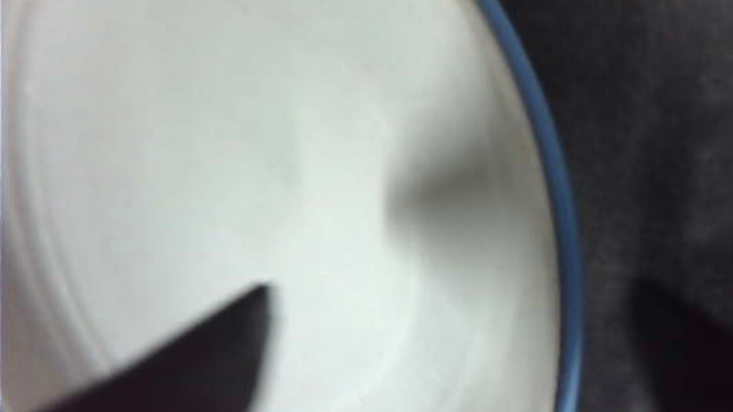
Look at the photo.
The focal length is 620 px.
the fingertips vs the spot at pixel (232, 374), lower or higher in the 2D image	Higher.
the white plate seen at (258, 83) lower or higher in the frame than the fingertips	Higher.
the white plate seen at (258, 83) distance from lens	165 mm.
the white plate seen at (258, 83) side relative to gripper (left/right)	Left.
